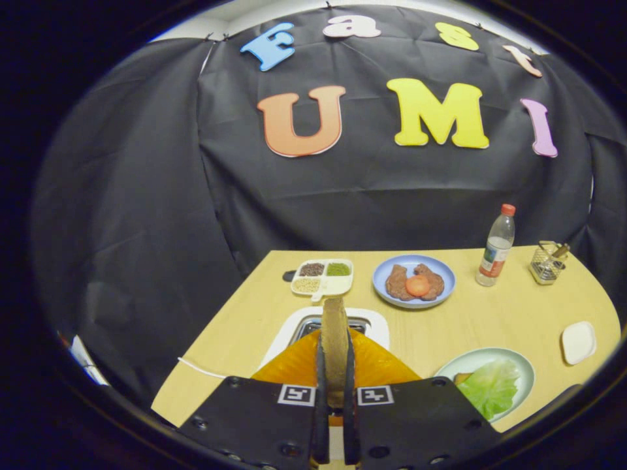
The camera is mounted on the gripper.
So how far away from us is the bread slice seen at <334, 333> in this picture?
approximately 11.7 cm
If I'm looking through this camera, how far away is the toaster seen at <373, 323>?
approximately 20.4 cm
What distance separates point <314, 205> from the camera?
approximately 76.7 cm
